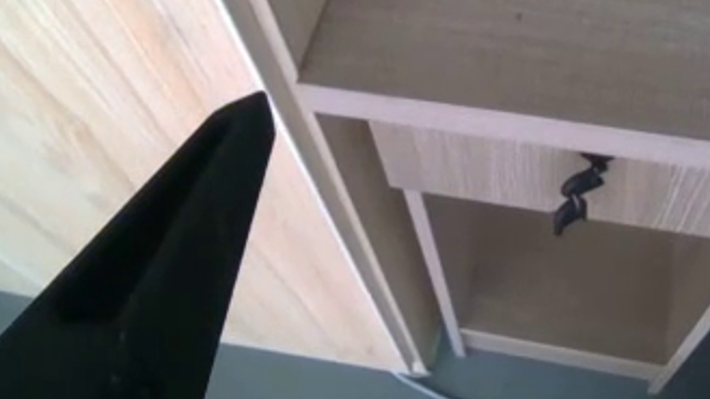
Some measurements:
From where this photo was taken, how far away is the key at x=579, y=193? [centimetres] About 41.5 centimeters
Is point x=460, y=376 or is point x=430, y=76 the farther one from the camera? Point x=460, y=376
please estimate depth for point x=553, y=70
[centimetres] About 38.8 centimeters
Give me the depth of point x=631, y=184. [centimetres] About 43.4 centimeters
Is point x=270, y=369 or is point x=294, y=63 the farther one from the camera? Point x=270, y=369
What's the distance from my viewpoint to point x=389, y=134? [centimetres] About 46.5 centimeters
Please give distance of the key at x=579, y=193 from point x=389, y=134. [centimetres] About 13.1 centimeters
